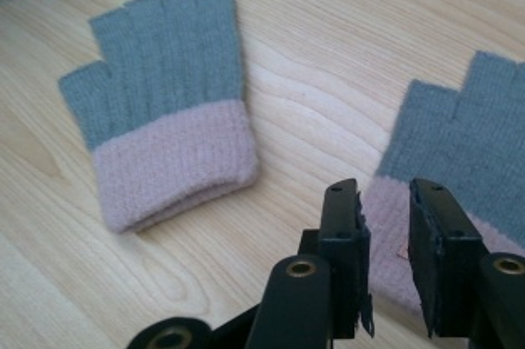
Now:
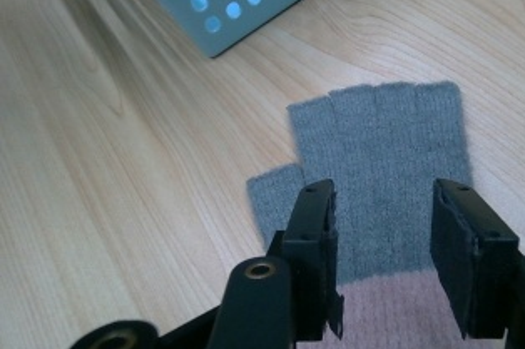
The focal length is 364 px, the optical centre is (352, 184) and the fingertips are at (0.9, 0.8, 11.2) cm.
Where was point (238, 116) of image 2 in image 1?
[48, 39]
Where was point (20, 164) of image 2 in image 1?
out of view
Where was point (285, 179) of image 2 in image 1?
[91, 72]
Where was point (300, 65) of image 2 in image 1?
out of view
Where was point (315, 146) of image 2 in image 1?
[115, 45]
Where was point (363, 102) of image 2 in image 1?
[152, 7]
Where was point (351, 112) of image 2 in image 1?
[143, 15]
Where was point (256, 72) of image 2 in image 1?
[60, 2]
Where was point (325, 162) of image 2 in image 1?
[123, 53]
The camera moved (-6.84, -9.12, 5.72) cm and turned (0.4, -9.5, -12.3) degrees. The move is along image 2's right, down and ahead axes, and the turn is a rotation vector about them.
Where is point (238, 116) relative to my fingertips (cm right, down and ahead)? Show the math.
In image 1: (48, 39)
Lens distortion: small
Corrected for the turn = (48, 39) rotated by (-0.4, 9.5, 12.3) degrees = (171, 8)
Shift in y = 8 − 116 = -108 px
Pixels from centre = 8 − 184 = -176 px
Depth = (focal length × move down − pixels from centre × move ahead) / shift = (364 × (-9.12) − (-176) × 5.72) / (-108) = (-3319.68 − (-1006.72)) / (-108) = -2312.96 / (-108) = 21.4 cm
Right of the camera = (x − centre x) × depth / focal length = (238 − 352) × 21.4 / 364 = -6.7 cm
Down from the camera = (y − centre y) × depth / focal length = (116 − 184) × 21.4 / 364 = -4.0 cm
Offset = (right, down, depth) − fingertips = (-6.7, -4.0, 21.4) − (0.9, 0.8, 11.2) = (-7.6, -4.8, 10.2) cm
Between the fingers? no
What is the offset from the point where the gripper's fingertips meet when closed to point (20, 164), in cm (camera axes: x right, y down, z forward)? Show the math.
In image 1: out of view, so can't triangulate
Estimated depth ≈ 21.6 cm
Right of the camera ≈ -19.9 cm
Down from the camera ≈ -1.2 cm
Offset = (right, down, depth) − fingertips = (-19.9, -1.2, 21.6) − (0.9, 0.8, 11.2) = (-20.8, -2.0, 10.4) cm
Between the fingers? no
